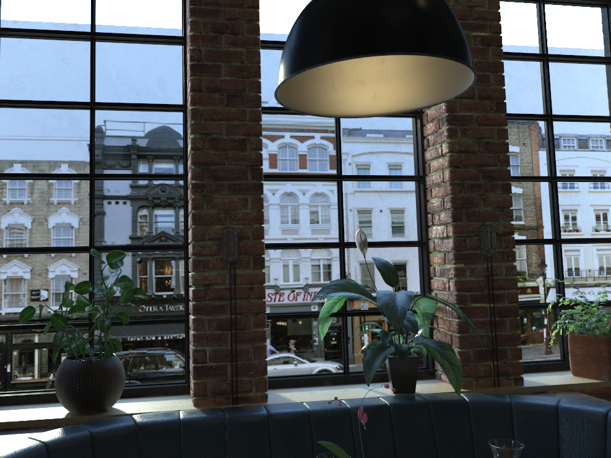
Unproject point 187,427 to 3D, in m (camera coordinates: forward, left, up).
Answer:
(2.08, 0.45, -0.76)

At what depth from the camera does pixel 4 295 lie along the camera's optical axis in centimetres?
236

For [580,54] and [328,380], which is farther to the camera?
[580,54]

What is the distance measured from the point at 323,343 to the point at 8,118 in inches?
72.6

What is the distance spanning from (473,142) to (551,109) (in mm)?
738

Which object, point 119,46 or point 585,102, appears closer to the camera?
point 119,46

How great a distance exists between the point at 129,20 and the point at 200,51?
20.0 inches

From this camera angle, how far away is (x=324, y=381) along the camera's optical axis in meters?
2.66

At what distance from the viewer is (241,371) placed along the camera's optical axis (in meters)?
2.32

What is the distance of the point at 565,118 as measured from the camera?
10.3ft

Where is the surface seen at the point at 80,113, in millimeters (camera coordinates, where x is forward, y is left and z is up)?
(2494, 1068, 548)

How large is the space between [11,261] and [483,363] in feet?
7.27

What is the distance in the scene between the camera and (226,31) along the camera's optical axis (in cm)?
241

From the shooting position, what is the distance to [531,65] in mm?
3135

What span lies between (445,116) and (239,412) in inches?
65.0

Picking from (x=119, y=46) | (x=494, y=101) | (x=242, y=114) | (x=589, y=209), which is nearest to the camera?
(x=242, y=114)

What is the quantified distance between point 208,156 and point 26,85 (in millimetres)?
958

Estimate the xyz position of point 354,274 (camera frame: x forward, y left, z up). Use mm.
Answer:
(2785, -244, -228)

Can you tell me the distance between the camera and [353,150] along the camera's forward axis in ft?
9.29

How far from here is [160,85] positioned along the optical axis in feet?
8.53

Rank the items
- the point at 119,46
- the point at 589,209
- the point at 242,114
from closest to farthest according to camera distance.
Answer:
the point at 242,114 < the point at 119,46 < the point at 589,209

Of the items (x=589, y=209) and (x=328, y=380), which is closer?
(x=328, y=380)

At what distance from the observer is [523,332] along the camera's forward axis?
3.00 m
